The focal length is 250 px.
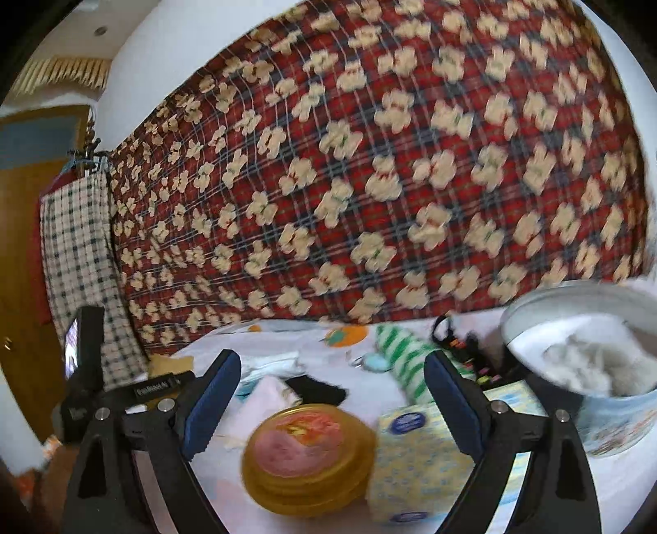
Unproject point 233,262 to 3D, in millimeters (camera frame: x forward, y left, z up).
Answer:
(549, 224, 47)

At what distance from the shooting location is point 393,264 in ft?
1.417

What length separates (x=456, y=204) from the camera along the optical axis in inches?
14.14

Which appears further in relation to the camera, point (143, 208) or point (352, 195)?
point (143, 208)

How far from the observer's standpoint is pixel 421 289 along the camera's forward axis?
43.7cm

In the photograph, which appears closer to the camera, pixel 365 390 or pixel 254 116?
pixel 365 390

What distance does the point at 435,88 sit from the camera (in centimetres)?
30.7

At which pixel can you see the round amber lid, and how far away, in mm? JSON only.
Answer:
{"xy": [308, 456], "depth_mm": 153}

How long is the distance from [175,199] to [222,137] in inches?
8.90

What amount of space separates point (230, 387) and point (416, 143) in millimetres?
420

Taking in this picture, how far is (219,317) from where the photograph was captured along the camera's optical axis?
696 millimetres

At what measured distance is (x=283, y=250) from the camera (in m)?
0.489

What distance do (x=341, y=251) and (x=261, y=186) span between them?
0.210 metres

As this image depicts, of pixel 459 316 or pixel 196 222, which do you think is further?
pixel 196 222

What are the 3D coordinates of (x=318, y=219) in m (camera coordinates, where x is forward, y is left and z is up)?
(0.448, 0.023, 0.115)

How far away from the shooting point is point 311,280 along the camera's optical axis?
0.497 m

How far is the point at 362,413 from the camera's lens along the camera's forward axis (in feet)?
0.854

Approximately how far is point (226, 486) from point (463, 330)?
40.3cm
